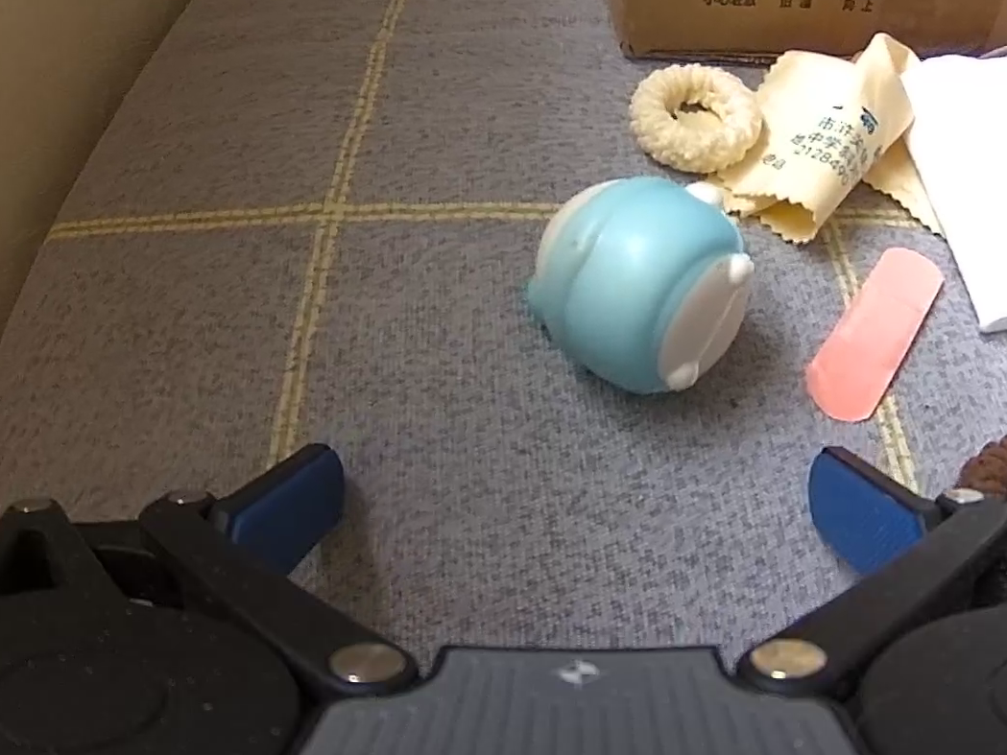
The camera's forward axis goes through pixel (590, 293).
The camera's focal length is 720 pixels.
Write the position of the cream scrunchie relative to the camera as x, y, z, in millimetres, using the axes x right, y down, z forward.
(40, -42, 206)

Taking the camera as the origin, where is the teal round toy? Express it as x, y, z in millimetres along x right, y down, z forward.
(12, -1, 137)

